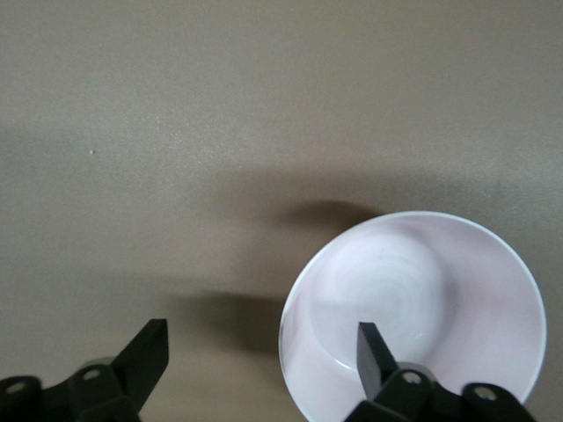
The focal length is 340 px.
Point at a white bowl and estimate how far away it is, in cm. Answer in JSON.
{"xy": [452, 299], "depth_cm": 19.1}
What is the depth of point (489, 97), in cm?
18.2
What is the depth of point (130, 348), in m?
0.127
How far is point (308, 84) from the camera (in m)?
0.179
